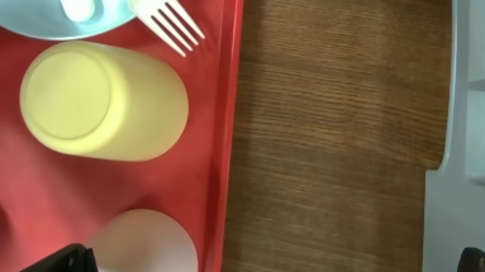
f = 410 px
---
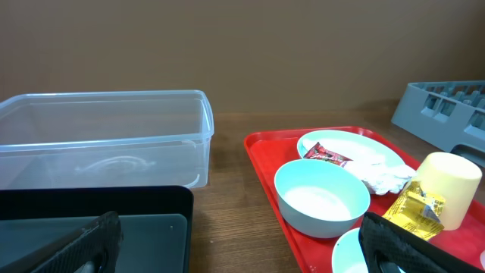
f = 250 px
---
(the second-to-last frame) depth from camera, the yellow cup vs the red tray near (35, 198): closer
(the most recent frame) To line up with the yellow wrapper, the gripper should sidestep right.
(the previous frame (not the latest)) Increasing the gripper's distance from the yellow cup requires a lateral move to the right.
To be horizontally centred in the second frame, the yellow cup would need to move left.
